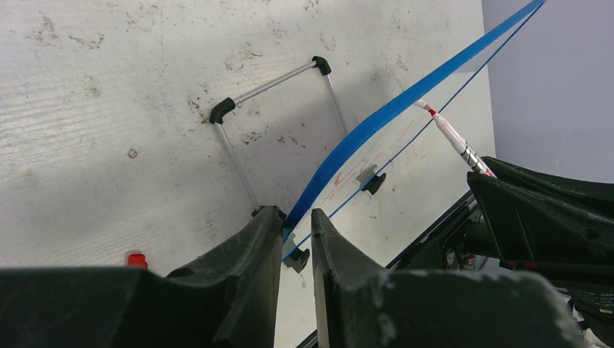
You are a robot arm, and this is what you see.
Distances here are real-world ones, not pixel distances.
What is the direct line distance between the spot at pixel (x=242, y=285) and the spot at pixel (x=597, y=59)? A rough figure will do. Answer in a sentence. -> I get 85cm.
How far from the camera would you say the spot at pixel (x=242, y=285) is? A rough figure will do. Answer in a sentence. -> I'd say 7cm.
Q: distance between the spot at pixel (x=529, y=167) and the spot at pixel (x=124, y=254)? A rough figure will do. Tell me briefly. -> Approximately 87cm.
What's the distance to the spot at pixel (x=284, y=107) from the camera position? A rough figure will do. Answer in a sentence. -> The depth is 31cm.
